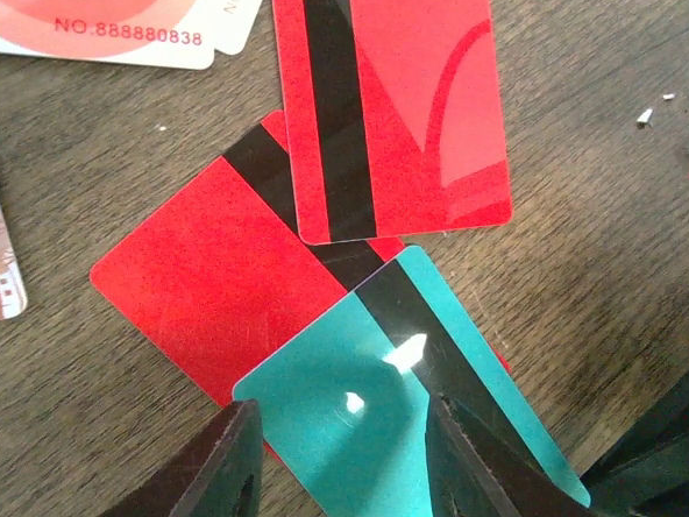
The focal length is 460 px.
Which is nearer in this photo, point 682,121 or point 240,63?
point 240,63

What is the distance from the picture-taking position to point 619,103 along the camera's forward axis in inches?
4.92

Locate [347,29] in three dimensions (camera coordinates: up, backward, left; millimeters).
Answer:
(52, -104, -1)

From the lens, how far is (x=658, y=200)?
0.128 meters

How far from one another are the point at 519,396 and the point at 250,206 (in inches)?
3.16

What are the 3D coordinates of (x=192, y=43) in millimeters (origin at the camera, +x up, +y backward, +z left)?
(44, -93, 31)

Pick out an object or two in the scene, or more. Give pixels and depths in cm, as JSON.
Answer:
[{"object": "teal card", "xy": [314, 431], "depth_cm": 10.0}, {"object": "white card", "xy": [93, 12], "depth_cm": 8.9}, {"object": "red card", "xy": [186, 285], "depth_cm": 9.4}]

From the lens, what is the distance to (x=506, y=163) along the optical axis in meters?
0.115

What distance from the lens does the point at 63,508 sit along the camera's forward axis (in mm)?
88

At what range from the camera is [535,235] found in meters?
0.117

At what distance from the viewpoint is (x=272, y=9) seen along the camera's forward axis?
0.099 m

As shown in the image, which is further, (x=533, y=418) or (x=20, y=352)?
(x=533, y=418)

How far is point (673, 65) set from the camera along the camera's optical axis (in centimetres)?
13.0

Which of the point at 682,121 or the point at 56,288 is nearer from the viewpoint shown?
the point at 56,288

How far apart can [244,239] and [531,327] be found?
0.246ft

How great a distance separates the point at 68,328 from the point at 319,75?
0.075 m

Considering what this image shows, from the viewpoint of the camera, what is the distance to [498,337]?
0.374ft
